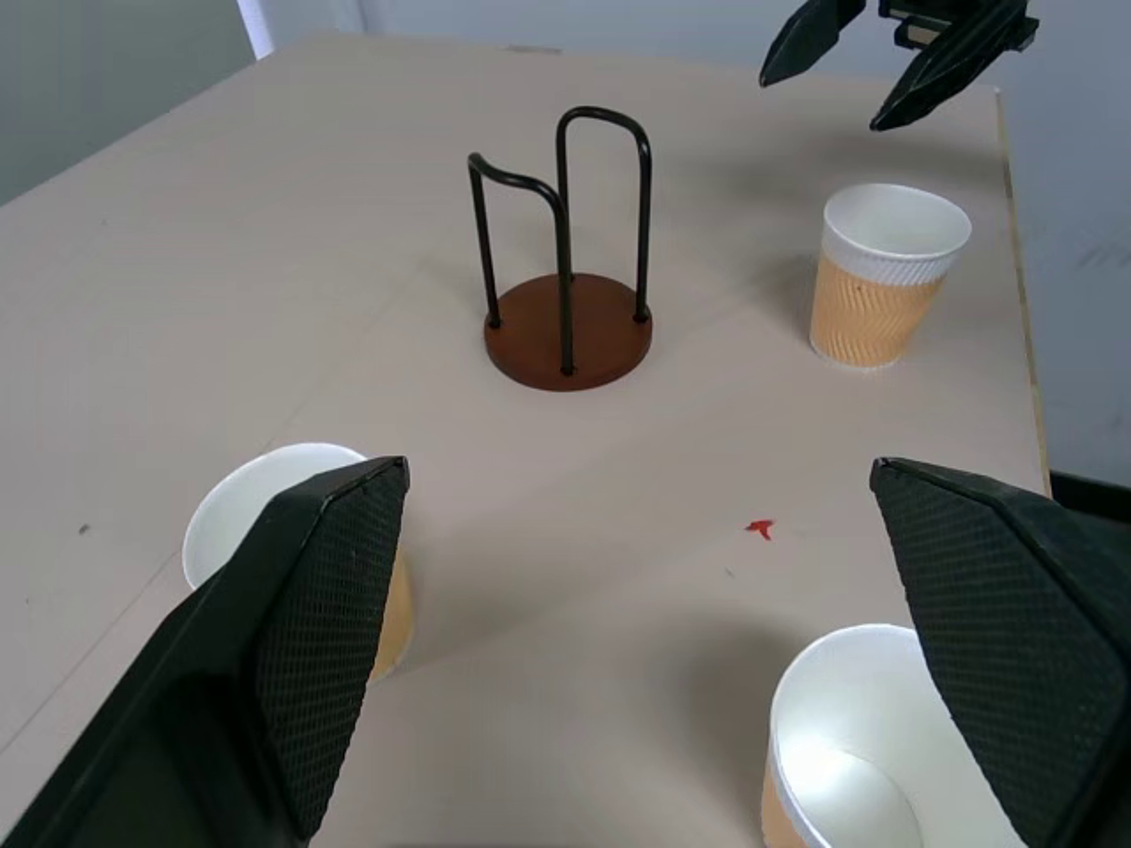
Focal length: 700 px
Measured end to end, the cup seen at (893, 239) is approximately 99 millimetres.
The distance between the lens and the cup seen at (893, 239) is 384 millimetres.
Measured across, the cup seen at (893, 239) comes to 60 millimetres.
